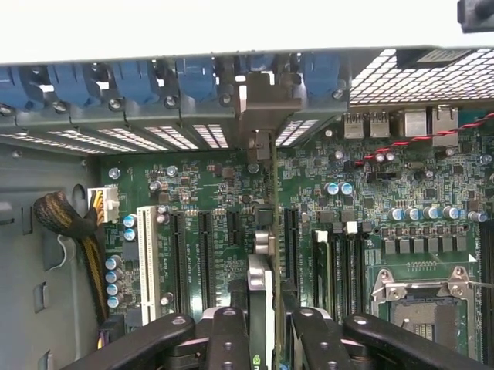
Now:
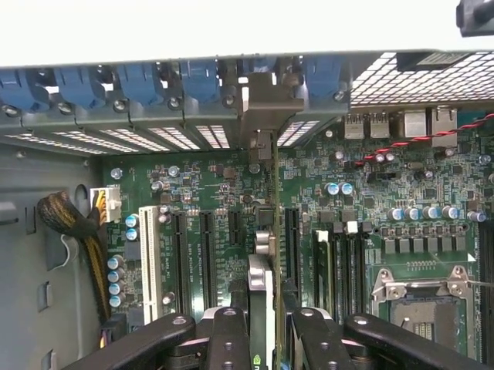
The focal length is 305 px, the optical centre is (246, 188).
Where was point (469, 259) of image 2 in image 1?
[470, 259]
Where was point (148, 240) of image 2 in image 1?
[146, 241]
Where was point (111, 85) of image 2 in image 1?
[106, 83]
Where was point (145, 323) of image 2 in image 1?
[143, 323]
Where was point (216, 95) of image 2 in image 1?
[213, 93]
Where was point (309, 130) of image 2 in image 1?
[308, 129]
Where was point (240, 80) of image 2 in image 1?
[237, 78]
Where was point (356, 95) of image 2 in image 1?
[356, 94]
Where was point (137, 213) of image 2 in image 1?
[134, 213]
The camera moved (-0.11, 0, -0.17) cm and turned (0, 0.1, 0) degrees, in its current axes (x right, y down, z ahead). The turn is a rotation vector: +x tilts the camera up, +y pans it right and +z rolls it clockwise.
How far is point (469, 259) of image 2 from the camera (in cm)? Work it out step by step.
Match in image 1: (470, 259)
Lens distortion: small
Without the rotation = (470, 259) rotated by (0, -0.1, 0) degrees = (469, 259)
Disparity in x = 469 − 469 = 0 px, too small to triangulate
Depth ≈ 22.3 cm
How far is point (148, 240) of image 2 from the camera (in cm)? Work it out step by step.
Match in image 1: (146, 241)
Lens distortion: small
Without the rotation = (146, 241) rotated by (0, -0.1, 0) degrees = (145, 241)
Disparity in x = 145 − 148 = -3 px, too small to triangulate
Depth ≈ 21.0 cm
